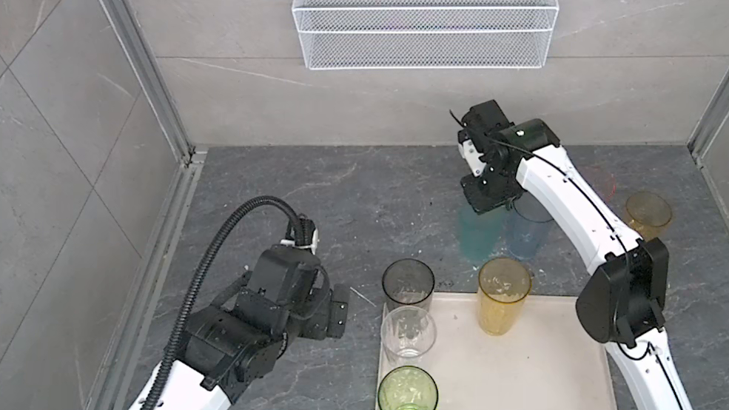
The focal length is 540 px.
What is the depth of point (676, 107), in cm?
120.1
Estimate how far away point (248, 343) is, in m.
0.500
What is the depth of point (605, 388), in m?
0.879
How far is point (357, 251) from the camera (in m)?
1.059
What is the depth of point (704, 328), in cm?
95.8
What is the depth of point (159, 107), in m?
1.143
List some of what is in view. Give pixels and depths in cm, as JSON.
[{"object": "dark grey tumbler glass", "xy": [405, 283], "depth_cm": 85.8}, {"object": "tall green tumbler glass", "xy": [408, 403], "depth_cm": 84.6}, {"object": "clear tumbler glass", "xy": [409, 331], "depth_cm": 87.0}, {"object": "white wire mesh basket", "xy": [411, 30], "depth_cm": 95.8}]
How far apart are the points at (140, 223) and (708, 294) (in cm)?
109.4
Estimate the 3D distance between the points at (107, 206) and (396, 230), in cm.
53.4
